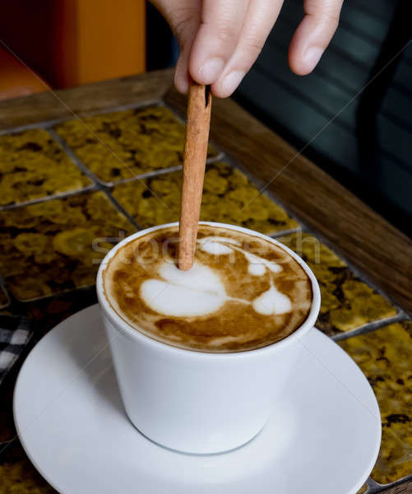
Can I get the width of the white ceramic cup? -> 8.9 cm.
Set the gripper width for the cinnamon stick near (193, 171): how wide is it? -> 0.8 cm.
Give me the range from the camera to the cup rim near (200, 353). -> 36.8 cm.
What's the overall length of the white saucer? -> 14.6 cm.
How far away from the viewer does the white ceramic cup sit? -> 37.5 cm.
